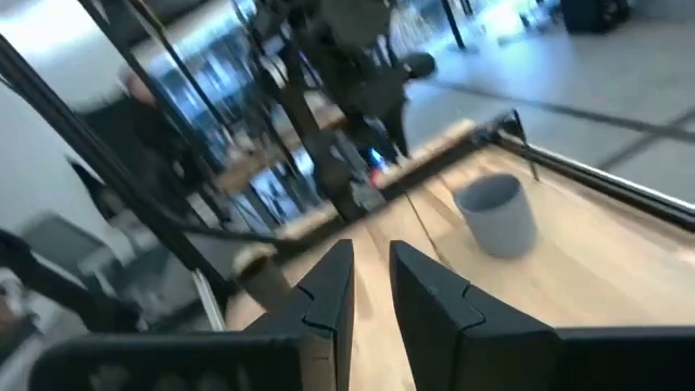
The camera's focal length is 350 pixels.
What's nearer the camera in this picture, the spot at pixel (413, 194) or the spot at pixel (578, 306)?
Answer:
the spot at pixel (578, 306)
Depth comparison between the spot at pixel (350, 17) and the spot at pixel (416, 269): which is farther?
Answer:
the spot at pixel (350, 17)
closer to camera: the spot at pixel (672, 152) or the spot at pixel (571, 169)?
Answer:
the spot at pixel (571, 169)
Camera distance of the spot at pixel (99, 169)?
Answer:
0.683 m
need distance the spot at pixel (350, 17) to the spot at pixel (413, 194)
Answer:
0.550 m
